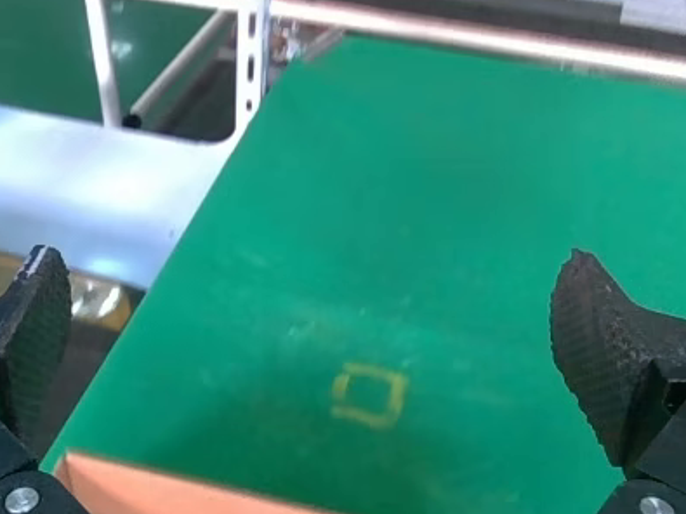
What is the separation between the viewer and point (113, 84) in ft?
3.84

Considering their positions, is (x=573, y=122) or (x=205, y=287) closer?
(x=205, y=287)

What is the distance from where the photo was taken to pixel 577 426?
43.3 centimetres

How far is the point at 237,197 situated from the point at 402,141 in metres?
0.15

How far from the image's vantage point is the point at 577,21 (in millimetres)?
920

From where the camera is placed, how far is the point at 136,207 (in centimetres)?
72.5

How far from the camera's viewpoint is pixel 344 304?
0.48 meters

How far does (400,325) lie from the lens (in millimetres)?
475

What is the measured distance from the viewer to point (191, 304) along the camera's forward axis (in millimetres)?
471

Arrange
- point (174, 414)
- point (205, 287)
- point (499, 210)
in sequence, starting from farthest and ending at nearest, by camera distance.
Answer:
point (499, 210) > point (205, 287) > point (174, 414)

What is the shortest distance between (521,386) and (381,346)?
0.08m

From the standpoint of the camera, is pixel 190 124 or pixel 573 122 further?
pixel 190 124

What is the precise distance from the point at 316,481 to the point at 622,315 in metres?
0.28

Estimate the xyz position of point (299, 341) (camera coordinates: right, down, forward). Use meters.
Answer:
(-0.027, 0.051, 0.457)

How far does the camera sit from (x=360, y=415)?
0.42 meters

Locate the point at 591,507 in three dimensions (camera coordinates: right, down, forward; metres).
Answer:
(0.124, 0.126, 0.396)

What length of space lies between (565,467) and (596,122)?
359mm

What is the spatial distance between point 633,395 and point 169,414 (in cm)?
32.0

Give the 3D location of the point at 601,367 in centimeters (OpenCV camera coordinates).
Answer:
(4.6, 2.0, 14.1)

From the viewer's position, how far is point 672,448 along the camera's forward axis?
0.335 feet

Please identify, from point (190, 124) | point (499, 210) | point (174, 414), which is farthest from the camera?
point (190, 124)

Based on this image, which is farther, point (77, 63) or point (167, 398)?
point (77, 63)

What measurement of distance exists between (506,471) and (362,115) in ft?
1.13
